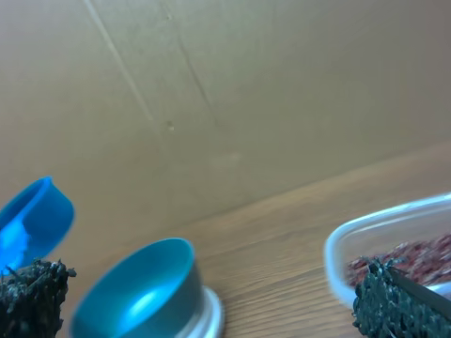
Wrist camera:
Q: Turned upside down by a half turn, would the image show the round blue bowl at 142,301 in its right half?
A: Yes.
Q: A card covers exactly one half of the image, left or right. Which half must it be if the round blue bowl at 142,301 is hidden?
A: Left.
